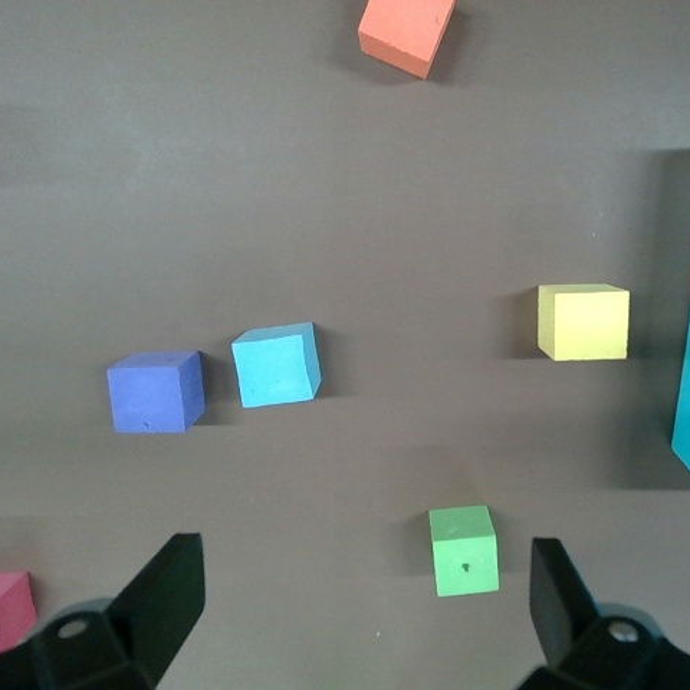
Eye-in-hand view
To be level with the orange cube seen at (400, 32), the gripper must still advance 0.30 meters.
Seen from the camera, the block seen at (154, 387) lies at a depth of 0.48 meters.
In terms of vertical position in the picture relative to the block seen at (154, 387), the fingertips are further down.
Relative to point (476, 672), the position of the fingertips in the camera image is higher.
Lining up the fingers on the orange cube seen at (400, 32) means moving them 0.01 meters right and 0.27 meters up.
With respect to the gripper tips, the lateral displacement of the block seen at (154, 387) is 0.21 meters left.
